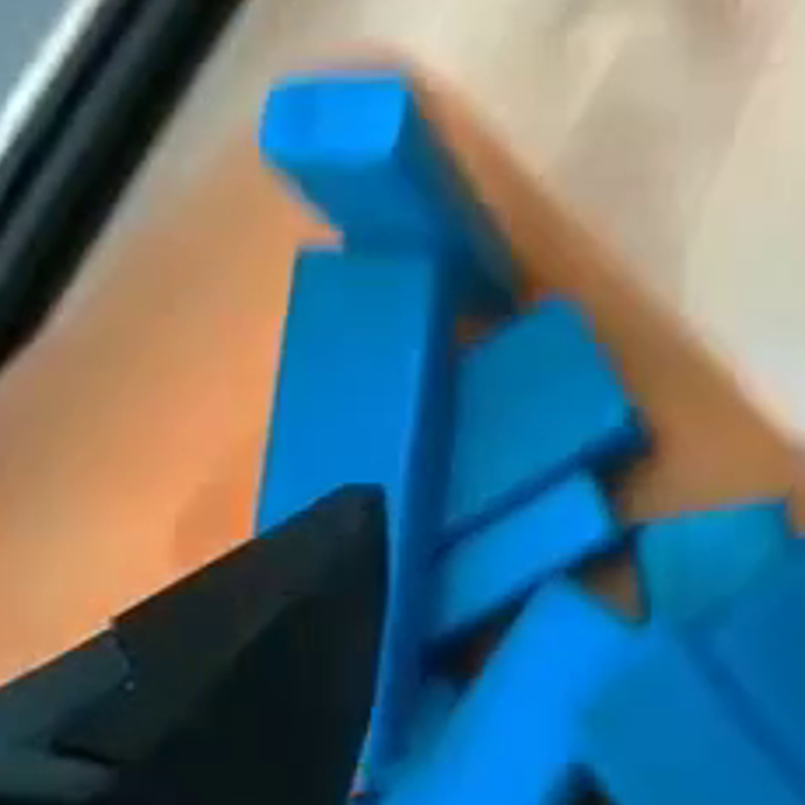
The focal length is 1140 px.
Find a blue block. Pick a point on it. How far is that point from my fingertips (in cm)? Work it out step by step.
Where the fingertips would meet: at (682, 539), depth ≈ 11.0 cm
Blue block: at (344, 138), depth ≈ 18.5 cm
Ahead = object depth - fingertip depth = 18.5 - 11.0 = 7.5 cm
Right of the fingertips ≈ -4.8 cm
Down from the fingertips ≈ -5.2 cm
Distance = sqrt(ahead^2 + right^2 + down^2) = sqrt(7.5^2 + (-4.8)^2 + (-5.2)^2) = 10.3 cm
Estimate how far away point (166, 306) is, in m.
0.27
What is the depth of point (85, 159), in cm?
27.0
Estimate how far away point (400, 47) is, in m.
0.27
